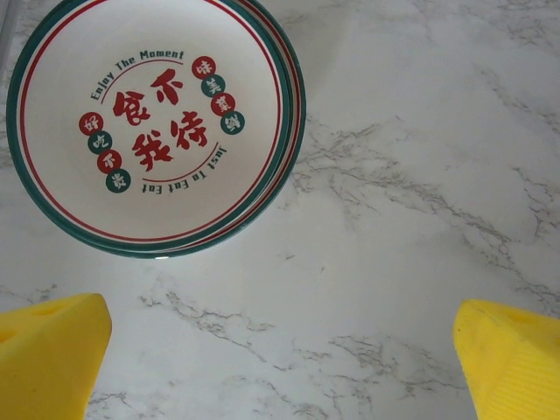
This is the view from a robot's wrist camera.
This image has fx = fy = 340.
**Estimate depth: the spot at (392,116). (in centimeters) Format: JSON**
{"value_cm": 25.5}

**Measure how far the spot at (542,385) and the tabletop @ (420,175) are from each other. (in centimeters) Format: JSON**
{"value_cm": 20.3}

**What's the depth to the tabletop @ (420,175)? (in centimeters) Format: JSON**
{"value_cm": 25.1}

